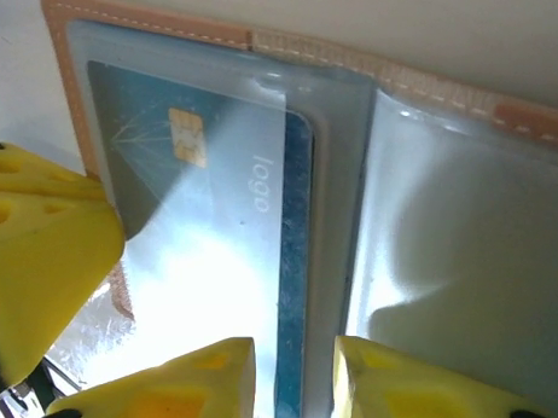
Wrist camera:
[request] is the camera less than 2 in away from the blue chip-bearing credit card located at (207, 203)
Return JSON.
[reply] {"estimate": false}
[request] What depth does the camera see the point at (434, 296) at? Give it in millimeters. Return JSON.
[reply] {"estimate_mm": 79}
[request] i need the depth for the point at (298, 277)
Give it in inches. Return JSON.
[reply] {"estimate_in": 3.6}
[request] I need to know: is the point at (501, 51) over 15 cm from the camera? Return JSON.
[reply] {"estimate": false}
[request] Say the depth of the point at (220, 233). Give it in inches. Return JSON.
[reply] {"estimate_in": 3.9}
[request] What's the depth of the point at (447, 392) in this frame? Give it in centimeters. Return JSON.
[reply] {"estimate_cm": 7.0}
